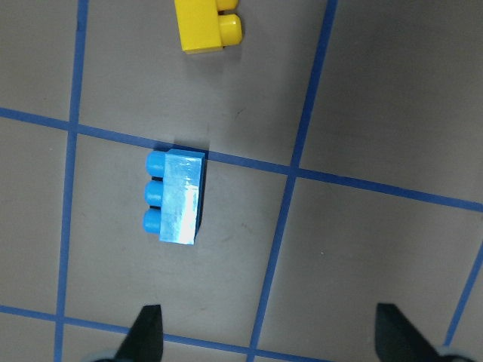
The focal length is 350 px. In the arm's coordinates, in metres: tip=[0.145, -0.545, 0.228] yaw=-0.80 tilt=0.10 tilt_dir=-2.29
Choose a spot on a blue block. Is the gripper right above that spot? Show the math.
Blue block: pixel (178, 194)
Going straight down, the gripper lands at: (254, 190)
Offset right in the picture ~ -0.077 m
Offset up in the picture ~ 0.005 m
Picture right, in the arm's axes = (cos(yaw), sin(yaw)) = (cos(-0.80), sin(-0.80)) = (0.697, -0.717)
Picture up, in the arm's axes = (-sin(yaw), cos(yaw)) = (0.717, 0.697)
Move = offset right * picture right + offset up * picture up = -0.077 * (0.697, -0.717) + 0.005 * (0.717, 0.697) = (-0.050, 0.059) m
New position = tip + move = (0.145, -0.545) + (-0.050, 0.059) = (0.095, -0.486) m
Distance to move = sqrt((-0.050)**2 + 0.059**2) = 0.077 m
Lined up (within 0.02 m)? 0.077 >= 0.02, so no
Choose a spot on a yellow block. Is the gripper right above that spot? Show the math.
Yellow block: pixel (207, 30)
Going straight down, the gripper lands at: (254, 190)
Offset right in the picture ~ -0.041 m
Offset up in the picture ~ 0.159 m
Picture right, in the arm's axes = (cos(yaw), sin(yaw)) = (cos(-0.80), sin(-0.80)) = (0.697, -0.717)
Picture up, in the arm's axes = (-sin(yaw), cos(yaw)) = (0.717, 0.697)
Move = offset right * picture right + offset up * picture up = -0.041 * (0.697, -0.717) + 0.159 * (0.717, 0.697) = (0.085, 0.140) m
New position = tip + move = (0.145, -0.545) + (0.085, 0.140) = (0.230, -0.405) m
Distance to move = sqrt(0.085**2 + 0.140**2) = 0.164 m
Lined up (within 0.02 m)? 0.164 >= 0.02, so no
